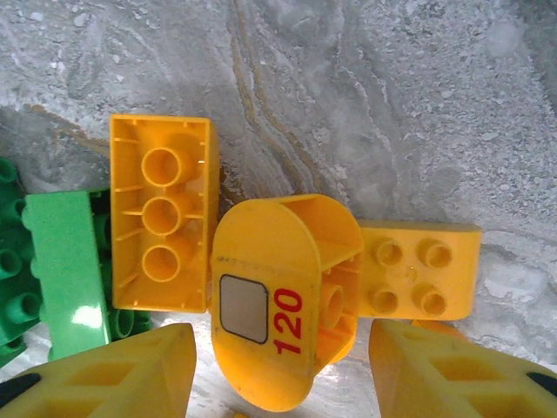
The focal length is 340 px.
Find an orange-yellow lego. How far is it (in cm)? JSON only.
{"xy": [287, 252], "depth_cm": 8.7}
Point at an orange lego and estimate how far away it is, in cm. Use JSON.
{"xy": [165, 169], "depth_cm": 11.3}
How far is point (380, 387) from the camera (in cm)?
8.5
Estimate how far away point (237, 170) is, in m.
0.130
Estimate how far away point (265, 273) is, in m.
0.091
